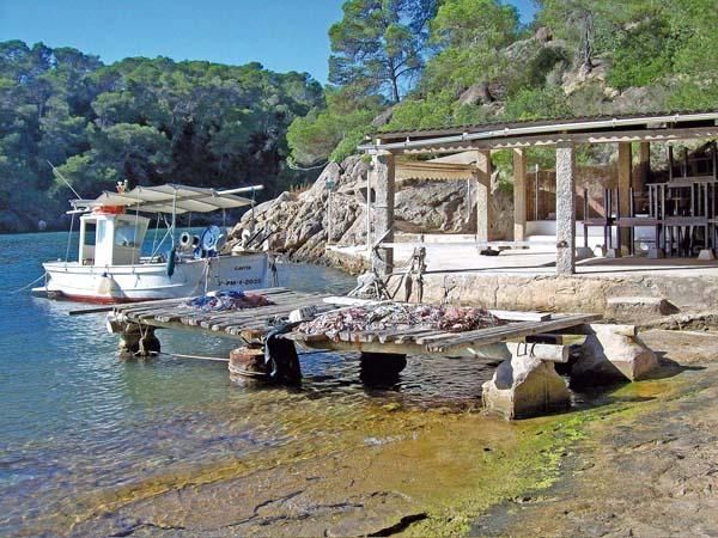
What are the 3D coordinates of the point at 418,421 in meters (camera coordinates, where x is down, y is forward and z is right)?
(1.63, 8.84, 0.63)

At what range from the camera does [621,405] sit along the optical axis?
340 inches

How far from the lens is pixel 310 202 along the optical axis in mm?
37438

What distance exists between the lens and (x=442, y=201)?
102 ft

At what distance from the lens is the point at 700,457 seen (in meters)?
6.52

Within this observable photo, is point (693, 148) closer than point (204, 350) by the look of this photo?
No

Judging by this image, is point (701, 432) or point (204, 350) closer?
point (701, 432)

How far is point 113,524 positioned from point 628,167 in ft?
50.7

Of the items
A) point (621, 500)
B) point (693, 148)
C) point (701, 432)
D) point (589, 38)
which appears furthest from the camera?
point (589, 38)

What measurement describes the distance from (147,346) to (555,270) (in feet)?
23.9

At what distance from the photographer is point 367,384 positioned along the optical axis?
10898 mm

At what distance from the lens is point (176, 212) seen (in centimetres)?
2297

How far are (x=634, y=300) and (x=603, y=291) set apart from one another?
581 mm

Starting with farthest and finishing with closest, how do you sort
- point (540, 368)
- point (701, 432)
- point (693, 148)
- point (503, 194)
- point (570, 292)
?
point (503, 194), point (693, 148), point (570, 292), point (540, 368), point (701, 432)

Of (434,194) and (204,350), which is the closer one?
(204,350)

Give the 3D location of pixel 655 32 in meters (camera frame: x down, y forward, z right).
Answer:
(-9.80, 34.41, 12.28)

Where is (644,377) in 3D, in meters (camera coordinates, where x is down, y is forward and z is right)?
(1.27, 9.73, 3.35)

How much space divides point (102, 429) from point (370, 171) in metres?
20.1

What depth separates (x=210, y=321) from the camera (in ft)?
38.2

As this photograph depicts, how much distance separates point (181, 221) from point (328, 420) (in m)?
67.5

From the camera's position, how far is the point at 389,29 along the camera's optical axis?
51781 mm

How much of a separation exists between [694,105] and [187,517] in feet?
61.3

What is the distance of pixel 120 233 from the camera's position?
74.1 feet
